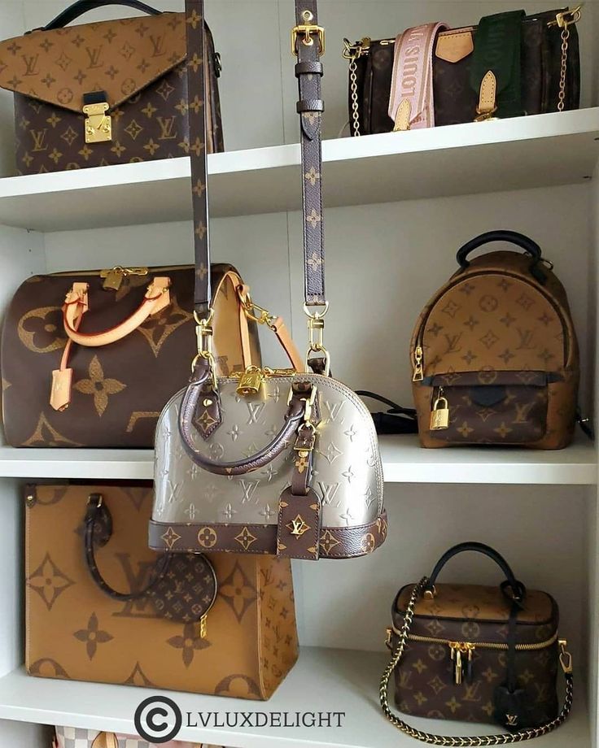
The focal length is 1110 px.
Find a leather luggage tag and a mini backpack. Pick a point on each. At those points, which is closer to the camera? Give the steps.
Leather luggage tag: pixel (299, 525), depth ≈ 108.5 cm
Mini backpack: pixel (496, 353), depth ≈ 119.7 cm
Comparison: 108.5 < 119.7
Closer: leather luggage tag
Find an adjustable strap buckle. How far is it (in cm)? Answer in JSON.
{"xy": [308, 33], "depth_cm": 114.0}
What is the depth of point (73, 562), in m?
1.360
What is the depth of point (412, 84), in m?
1.174
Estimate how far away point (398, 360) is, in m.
1.410
